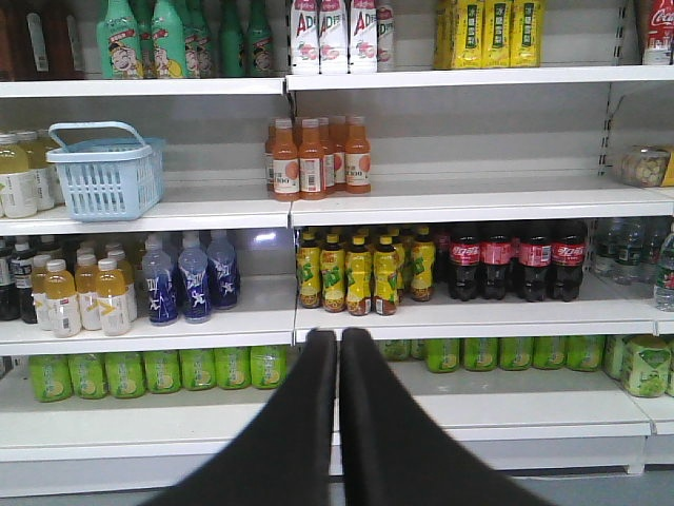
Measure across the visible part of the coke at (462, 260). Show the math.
Real size ≈ 7.2 cm
Edges: (450, 260), (478, 262)
Size in pixels = √((478 − 450)² + (262 − 260)²) = 28 px
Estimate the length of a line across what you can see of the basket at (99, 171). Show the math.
Real size ≈ 24.3 cm
Edges: (57, 171), (162, 171)
Size in pixels = 162 − 57 = 105 px
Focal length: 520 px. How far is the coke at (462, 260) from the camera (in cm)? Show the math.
Depth = focal length × real size / size in pixels = 520 × 7.2 / 28 = 133.7 cm
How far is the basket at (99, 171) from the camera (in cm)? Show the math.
Depth = focal length × real size / size in pixels = 520 × 24.3 / 105 = 120.3 cm
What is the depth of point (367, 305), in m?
1.317
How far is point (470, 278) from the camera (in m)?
1.370
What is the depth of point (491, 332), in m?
1.272
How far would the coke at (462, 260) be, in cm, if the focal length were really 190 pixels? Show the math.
Depth = focal length × real size / size in pixels = 190 × 7.2 / 28 = 48.9 cm
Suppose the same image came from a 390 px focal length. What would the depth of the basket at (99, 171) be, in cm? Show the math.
Depth = focal length × real size / size in pixels = 390 × 24.3 / 105 = 90.3 cm
